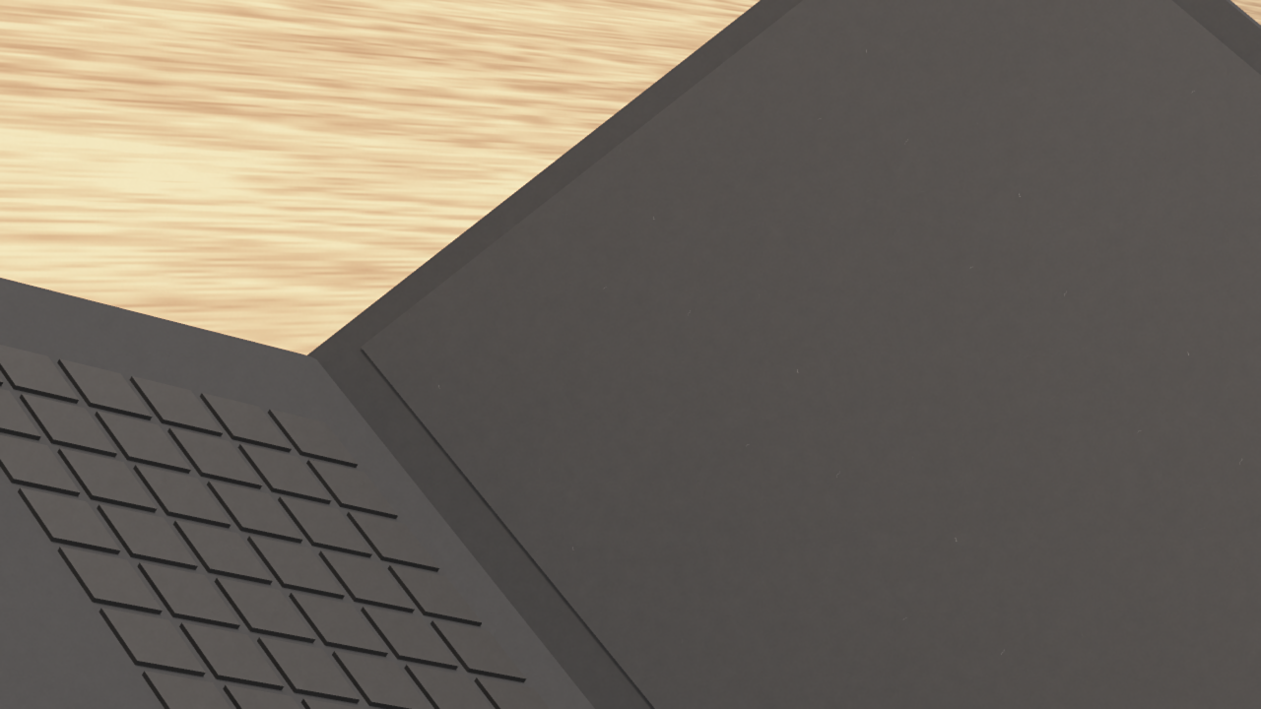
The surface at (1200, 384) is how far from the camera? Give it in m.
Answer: approximately 0.794 m
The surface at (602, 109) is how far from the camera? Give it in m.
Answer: approximately 1.260 m
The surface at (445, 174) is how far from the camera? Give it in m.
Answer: approximately 1.108 m
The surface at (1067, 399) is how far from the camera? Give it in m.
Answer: approximately 0.804 m
